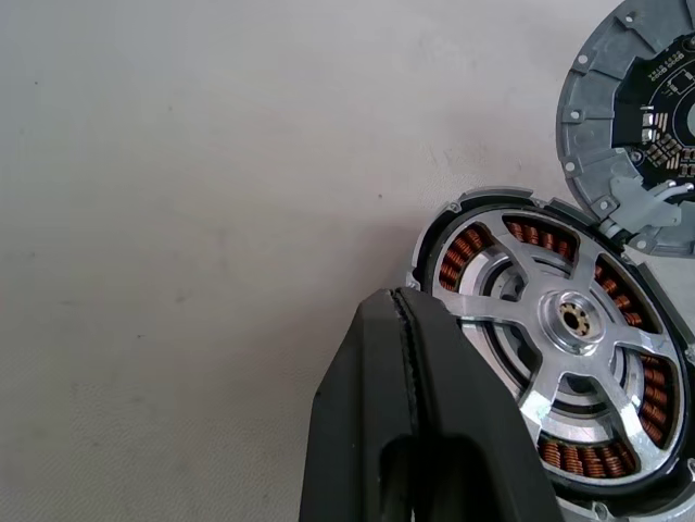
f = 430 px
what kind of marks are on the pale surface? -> it has small dark specks and faint smudges scattered over it.
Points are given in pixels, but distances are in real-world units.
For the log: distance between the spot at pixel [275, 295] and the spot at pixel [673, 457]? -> ~11.9 cm
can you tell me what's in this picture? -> a black gripper reaches over a pale surface next to an opened-up motor with a spoked metal wheel and copper coils, with a grey metal piece holding a circuit board beside it.
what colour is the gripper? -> black
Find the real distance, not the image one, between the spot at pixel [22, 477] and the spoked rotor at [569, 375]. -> ~13.7 cm
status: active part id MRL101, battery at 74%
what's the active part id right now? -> the active part id is MRL101.
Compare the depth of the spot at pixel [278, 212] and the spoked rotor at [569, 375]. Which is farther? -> The spot at pixel [278, 212]
